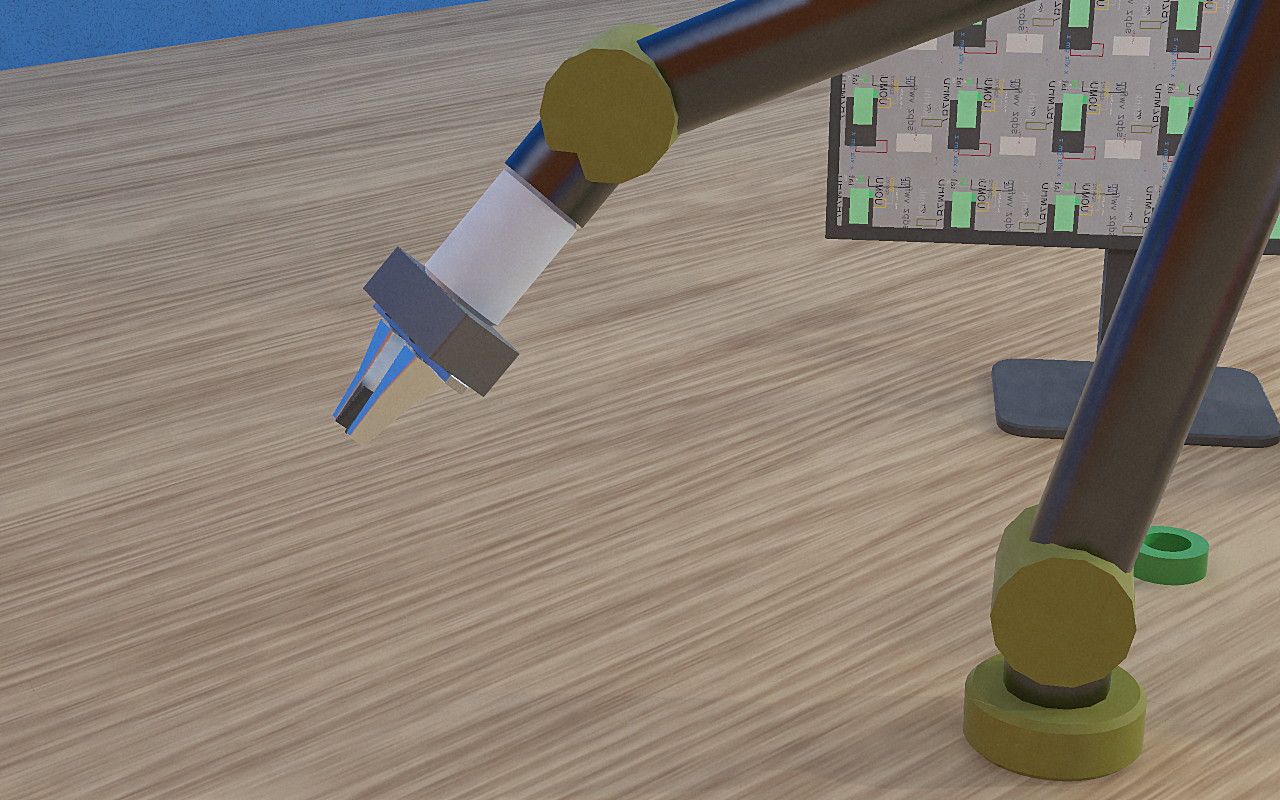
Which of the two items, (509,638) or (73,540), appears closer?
(509,638)

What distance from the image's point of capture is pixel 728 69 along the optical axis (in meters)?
1.15

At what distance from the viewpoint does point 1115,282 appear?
1697mm

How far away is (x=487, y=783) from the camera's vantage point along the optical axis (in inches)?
45.42

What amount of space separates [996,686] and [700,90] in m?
0.37

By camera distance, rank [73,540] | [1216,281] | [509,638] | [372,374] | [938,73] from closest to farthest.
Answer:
1. [1216,281]
2. [372,374]
3. [509,638]
4. [73,540]
5. [938,73]

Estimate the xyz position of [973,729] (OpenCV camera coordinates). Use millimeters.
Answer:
(186, 184, 1182)

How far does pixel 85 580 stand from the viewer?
139.9cm

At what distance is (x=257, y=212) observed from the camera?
229.3 centimetres

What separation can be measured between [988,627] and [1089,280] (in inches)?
31.53

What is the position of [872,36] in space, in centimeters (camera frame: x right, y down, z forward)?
(12.2, -19.1, 111.7)

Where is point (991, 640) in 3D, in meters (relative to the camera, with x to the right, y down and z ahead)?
(0.219, 0.150, 1.321)

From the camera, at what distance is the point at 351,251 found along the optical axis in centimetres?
214.9

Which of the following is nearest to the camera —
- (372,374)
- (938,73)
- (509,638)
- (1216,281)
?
(1216,281)

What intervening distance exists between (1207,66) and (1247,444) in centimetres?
29.2

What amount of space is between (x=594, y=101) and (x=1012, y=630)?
1.208 feet

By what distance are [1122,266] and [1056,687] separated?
615 mm

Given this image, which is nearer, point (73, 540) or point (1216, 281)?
point (1216, 281)

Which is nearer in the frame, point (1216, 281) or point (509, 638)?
point (1216, 281)

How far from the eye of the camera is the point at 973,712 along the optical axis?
1.18 m

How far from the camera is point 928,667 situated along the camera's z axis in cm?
128.6

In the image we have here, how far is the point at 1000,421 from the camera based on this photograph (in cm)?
166.9

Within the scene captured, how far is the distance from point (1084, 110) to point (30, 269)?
1.04 m
